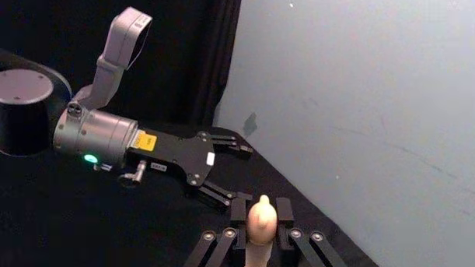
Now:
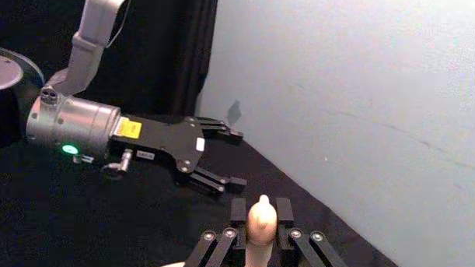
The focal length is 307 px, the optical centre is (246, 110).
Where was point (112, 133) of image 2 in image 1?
[129, 145]
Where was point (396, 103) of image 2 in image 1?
[408, 125]
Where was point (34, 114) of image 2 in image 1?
[61, 126]
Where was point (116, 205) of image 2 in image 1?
[131, 211]
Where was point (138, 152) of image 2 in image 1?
[152, 164]
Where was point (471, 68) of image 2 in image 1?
out of view
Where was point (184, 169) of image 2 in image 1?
[193, 182]
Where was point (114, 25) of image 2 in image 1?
[134, 49]
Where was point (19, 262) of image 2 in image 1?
[40, 259]
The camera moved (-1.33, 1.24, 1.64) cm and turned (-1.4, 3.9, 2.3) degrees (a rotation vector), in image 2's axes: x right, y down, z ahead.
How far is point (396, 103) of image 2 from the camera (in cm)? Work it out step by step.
Same point in image 1: (408, 125)
Lens distortion: small
Corrected for the turn = (408, 125) rotated by (1.4, -3.9, -2.3) degrees = (382, 111)
Shift in x = 382 − 396 = -14 px
Pixels from centre = 382 − 246 = 136 px
Depth = (focal length × move right − pixels from centre × move ahead) ÷ shift = (307 × (-1.33) − 136 × 1.64) ÷ (-14) = (-408.31 − 223.04) ÷ (-14) = -631.35 ÷ (-14) = 45.1 cm
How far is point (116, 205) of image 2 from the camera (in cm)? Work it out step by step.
Same point in image 1: (131, 211)
Lens distortion: small
Corrected for the turn = (131, 211) rotated by (1.4, -3.9, -2.3) degrees = (112, 210)
Shift in y = 210 − 205 = 5 px, too small to triangulate
Estimated depth ≈ 41.8 cm
